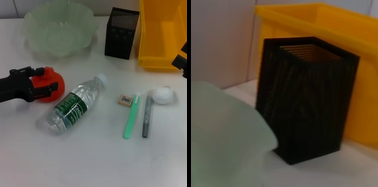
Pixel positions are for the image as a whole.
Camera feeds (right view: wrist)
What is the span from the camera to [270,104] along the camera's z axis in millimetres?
404

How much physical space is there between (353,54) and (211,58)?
0.629ft

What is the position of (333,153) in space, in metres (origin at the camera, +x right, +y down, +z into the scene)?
(0.053, 0.064, 0.426)

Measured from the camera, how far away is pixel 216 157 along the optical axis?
36.8 centimetres

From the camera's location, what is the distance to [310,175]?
15.05 inches

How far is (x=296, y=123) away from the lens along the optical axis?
14.78 inches

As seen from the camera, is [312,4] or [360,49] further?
[312,4]

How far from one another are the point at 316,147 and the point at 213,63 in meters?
0.184

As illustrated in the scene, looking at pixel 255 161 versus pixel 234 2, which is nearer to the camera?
pixel 255 161

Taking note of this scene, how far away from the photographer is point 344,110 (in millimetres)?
408

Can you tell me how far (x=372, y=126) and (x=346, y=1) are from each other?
0.380 m

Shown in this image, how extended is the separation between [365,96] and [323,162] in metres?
0.084

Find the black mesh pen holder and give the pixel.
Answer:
[306,99]

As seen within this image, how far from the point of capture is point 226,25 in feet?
1.629

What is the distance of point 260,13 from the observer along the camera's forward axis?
0.486 meters

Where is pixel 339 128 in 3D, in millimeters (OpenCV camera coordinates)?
(58, 37, 416)

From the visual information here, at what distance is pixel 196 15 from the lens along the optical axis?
1.476 ft

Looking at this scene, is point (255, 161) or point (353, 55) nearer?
point (255, 161)
